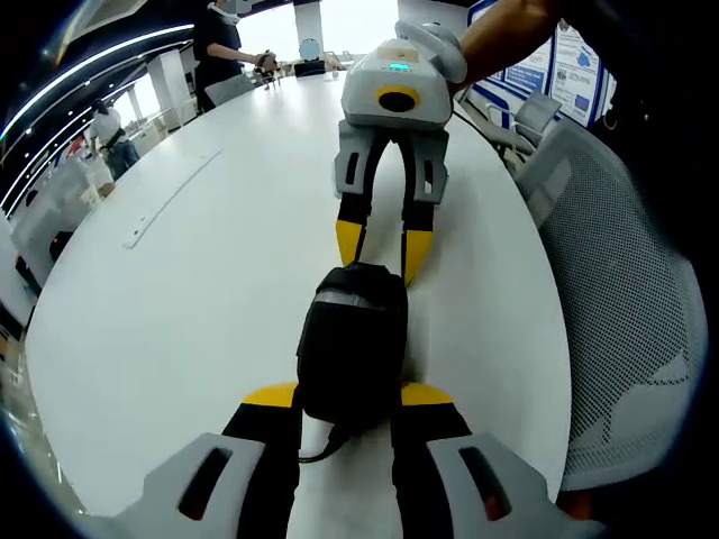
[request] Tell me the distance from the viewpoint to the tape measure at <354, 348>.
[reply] 9.0 cm.
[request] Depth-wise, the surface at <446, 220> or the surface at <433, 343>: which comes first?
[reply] The surface at <433, 343> is nearer.
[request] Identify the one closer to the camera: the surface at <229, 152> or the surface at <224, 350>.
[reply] That's the surface at <224, 350>.
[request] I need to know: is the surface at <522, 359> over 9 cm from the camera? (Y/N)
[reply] Y
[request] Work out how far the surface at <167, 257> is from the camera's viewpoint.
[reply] Approximately 23.5 cm.
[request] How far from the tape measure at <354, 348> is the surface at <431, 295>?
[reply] Estimated: 12.3 cm.
